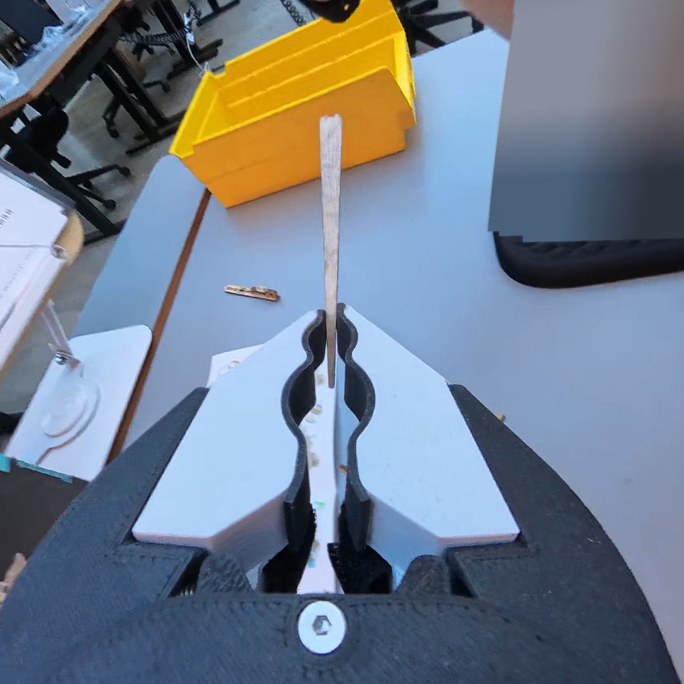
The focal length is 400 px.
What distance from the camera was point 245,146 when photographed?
0.490 meters

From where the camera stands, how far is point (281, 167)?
1.702ft

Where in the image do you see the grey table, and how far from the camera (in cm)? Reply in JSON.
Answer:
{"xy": [581, 387], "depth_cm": 27.9}

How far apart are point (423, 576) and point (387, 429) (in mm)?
30

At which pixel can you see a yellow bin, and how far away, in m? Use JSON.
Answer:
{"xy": [296, 138], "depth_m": 0.482}

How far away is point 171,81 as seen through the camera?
11.974 feet

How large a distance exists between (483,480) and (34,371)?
247.3cm

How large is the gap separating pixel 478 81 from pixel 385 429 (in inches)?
22.98

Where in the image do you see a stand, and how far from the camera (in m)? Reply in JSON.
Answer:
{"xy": [110, 368], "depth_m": 0.473}

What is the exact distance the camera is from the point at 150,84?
3512 mm

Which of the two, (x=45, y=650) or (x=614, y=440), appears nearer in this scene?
(x=45, y=650)

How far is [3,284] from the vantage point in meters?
0.341

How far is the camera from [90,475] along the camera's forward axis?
1.294 feet

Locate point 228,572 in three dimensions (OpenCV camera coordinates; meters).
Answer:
(-0.017, 0.034, 0.058)

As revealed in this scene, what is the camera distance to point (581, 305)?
12.25 inches

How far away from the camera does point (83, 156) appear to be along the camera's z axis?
3.477 meters

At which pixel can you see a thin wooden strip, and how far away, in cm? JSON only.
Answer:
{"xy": [331, 201], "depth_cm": 14.9}

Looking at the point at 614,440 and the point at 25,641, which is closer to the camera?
the point at 25,641

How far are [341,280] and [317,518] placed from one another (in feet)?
0.760

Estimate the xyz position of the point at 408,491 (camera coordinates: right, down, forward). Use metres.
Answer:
(0.012, 0.027, 0.071)
